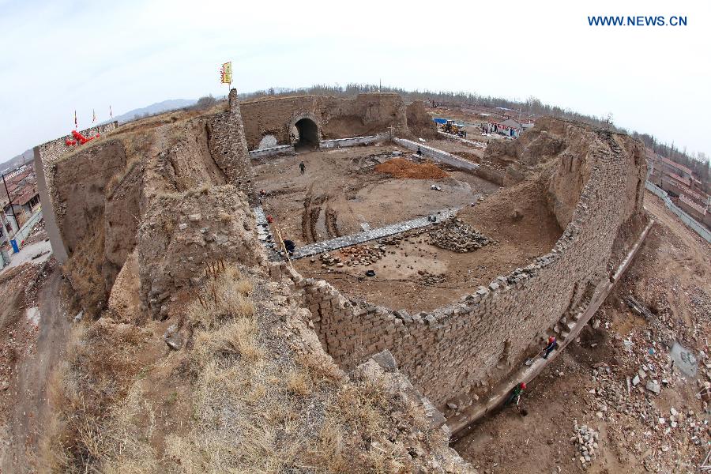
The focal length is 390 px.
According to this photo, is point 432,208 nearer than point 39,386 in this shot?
No

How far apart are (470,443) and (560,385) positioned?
9.76 feet

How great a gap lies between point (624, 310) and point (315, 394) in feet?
39.6

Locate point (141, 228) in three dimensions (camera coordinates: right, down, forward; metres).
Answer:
(-4.03, -0.16, 7.30)

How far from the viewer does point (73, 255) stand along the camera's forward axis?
1466 cm

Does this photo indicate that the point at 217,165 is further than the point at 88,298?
Yes

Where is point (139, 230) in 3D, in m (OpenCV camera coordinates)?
(-4.17, -0.13, 7.47)

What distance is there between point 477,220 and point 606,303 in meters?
4.99

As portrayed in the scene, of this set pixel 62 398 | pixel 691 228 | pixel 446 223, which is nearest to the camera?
pixel 62 398

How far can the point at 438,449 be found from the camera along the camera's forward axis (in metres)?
3.39

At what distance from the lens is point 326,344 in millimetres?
5605

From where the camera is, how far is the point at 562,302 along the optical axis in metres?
10.0

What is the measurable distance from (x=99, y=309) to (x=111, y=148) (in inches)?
236

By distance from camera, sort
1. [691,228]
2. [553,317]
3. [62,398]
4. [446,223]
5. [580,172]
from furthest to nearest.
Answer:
[691,228], [446,223], [580,172], [553,317], [62,398]

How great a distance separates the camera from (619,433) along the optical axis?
26.6 feet

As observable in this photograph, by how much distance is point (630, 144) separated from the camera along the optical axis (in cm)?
1430

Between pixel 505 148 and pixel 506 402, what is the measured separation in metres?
17.2

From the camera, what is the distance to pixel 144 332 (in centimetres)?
470

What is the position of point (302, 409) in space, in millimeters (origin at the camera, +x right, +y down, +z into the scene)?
(-455, 1493, 3348)

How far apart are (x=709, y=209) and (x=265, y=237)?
24901 mm

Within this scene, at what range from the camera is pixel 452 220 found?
49.0 feet

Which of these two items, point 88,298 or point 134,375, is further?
point 88,298

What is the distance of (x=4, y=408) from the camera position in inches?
377
